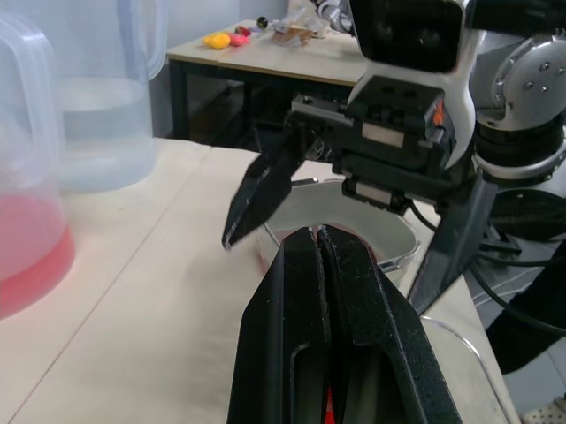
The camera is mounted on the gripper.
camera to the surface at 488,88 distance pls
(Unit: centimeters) 20.3 cm
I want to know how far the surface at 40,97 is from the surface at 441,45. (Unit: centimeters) 27.7 cm
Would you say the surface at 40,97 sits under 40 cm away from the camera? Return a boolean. true
